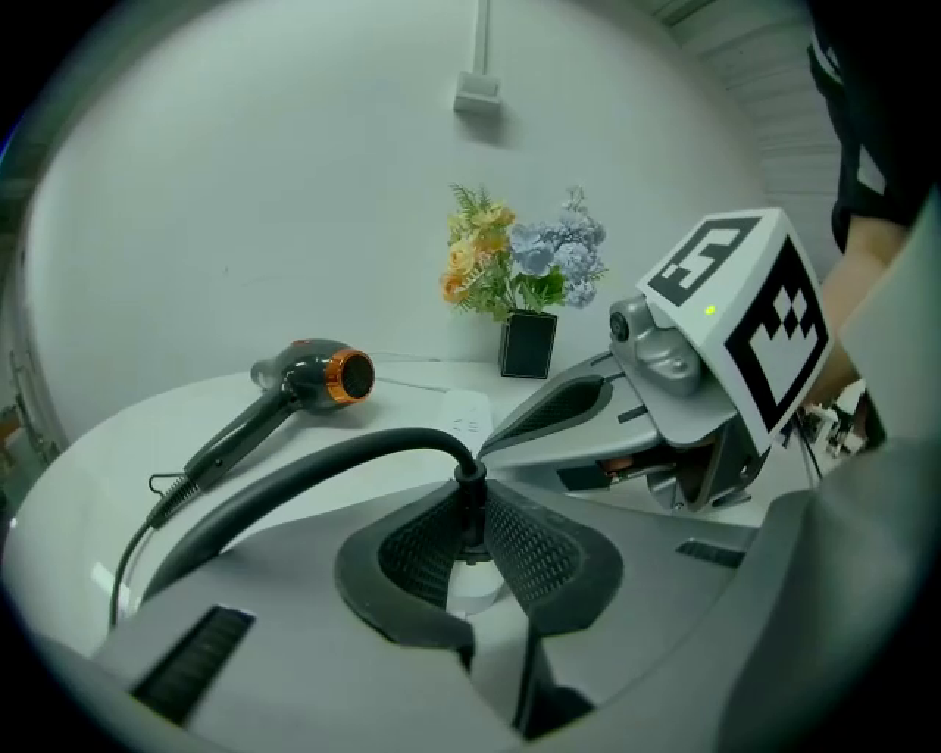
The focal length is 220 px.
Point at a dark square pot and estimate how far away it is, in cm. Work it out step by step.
Pixel: (527, 338)
Edge pixels: (502, 341), (552, 348)
Apparent size = √((552 - 502)² + (348 - 341)²) = 50 px
Real size ≈ 9.4 cm
Depth = focal length × real size / apparent size = 220 × 9.4 / 50 = 41.4 cm
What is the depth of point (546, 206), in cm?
41.5
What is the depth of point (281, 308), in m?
0.39
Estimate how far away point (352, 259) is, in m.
0.39
